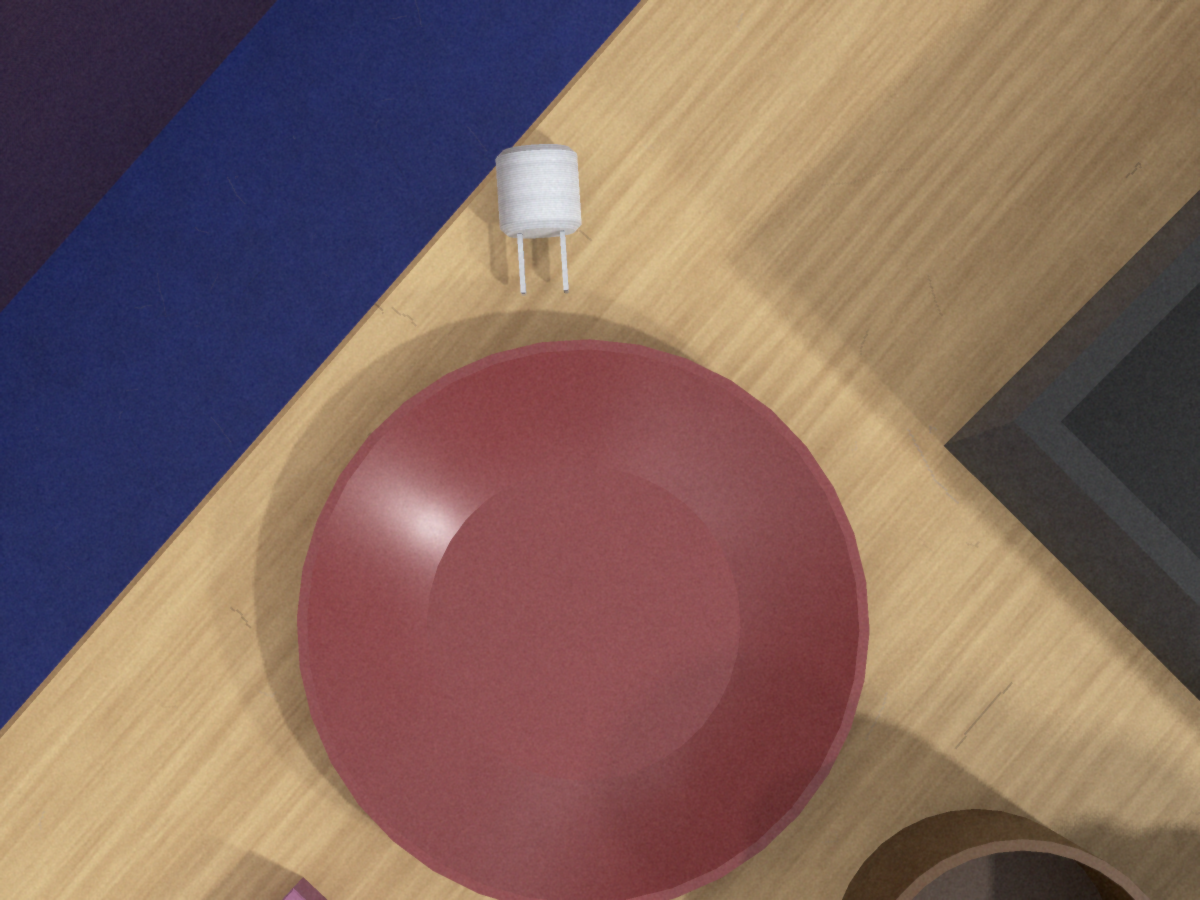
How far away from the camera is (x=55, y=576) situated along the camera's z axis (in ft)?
5.120

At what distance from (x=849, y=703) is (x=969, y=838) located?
58 mm

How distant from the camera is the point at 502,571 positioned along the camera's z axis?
700 millimetres

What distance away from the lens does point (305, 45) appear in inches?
62.14

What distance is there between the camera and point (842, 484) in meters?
0.706

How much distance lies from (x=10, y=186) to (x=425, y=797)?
2.685 ft

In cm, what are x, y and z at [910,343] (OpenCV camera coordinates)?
(9.4, -3.2, 70.8)

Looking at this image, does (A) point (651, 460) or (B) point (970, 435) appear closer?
(B) point (970, 435)

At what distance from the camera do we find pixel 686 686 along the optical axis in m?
0.699

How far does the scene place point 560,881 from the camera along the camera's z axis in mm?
679

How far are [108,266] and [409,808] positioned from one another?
3.147 ft

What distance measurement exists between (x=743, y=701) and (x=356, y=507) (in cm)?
12.8

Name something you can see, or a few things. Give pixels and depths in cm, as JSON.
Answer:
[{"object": "plug", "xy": [538, 197], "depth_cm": 68.5}]

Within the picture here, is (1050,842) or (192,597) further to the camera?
(192,597)

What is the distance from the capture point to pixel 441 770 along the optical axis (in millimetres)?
691

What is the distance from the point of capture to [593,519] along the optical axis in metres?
0.701

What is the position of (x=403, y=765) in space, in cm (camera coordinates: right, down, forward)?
(-5.8, 9.3, 68.6)

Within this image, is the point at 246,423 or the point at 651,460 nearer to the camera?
the point at 651,460
